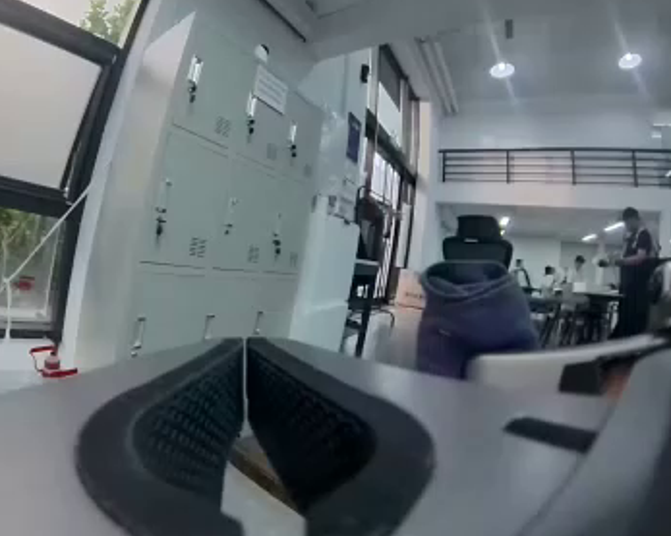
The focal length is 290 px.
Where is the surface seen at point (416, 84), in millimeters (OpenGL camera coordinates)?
(1882, 3596, -5378)

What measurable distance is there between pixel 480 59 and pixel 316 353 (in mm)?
6753

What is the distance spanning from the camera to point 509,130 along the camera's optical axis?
5.90 m

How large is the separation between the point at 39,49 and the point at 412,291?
5.53 meters

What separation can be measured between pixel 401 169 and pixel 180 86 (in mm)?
4832

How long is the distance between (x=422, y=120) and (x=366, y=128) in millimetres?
3046

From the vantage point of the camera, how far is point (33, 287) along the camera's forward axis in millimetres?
946

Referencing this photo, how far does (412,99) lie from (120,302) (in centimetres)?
668.9

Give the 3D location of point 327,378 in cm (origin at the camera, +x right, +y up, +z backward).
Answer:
(-0.1, -3.1, -8.6)

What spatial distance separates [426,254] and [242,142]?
5530 mm

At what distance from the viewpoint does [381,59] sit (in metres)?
4.20

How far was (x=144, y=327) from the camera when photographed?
80.7cm

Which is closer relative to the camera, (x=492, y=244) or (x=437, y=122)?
(x=492, y=244)

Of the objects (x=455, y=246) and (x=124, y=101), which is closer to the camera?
(x=124, y=101)

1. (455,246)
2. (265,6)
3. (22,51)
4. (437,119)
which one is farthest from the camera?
(437,119)

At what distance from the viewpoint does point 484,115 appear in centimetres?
609.2

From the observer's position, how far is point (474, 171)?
6280mm

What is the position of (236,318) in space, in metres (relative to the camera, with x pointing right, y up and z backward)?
(-0.392, -0.219, -1.176)

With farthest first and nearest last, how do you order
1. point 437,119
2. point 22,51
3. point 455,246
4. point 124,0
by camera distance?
1. point 437,119
2. point 455,246
3. point 124,0
4. point 22,51

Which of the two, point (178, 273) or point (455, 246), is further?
point (455, 246)

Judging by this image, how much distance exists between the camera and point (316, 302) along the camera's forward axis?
5.307 feet

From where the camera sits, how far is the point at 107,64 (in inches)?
35.87

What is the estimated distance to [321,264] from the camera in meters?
1.59
